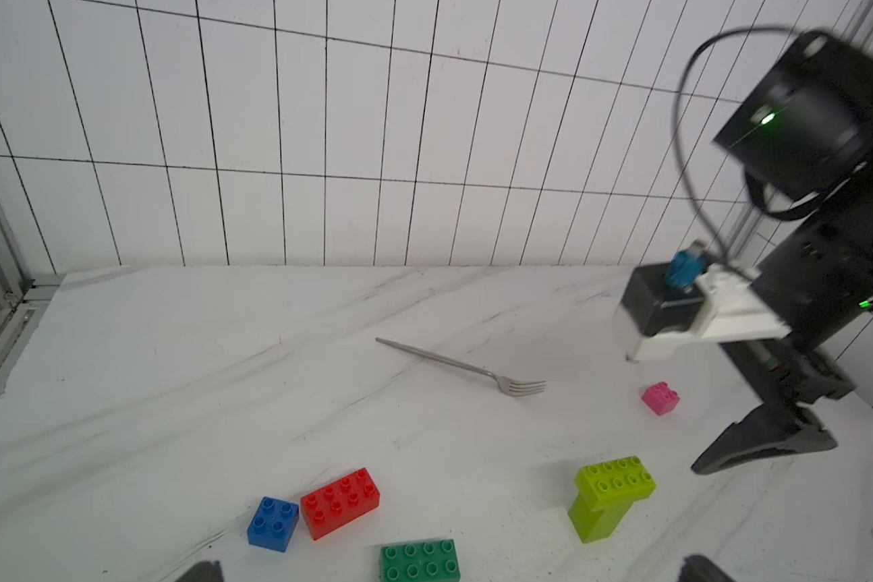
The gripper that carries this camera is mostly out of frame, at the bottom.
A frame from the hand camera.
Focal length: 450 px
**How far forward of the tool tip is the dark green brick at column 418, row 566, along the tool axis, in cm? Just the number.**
17.5

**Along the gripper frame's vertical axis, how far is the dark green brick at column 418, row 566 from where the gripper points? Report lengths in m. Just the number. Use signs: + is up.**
-0.238

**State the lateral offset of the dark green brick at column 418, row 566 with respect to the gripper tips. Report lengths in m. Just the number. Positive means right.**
-0.017

